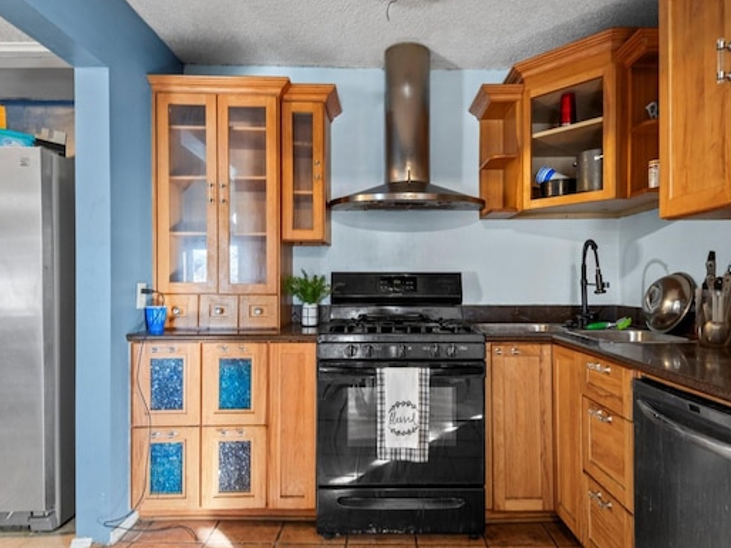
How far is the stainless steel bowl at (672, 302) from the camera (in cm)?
218.2
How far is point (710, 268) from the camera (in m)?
1.850
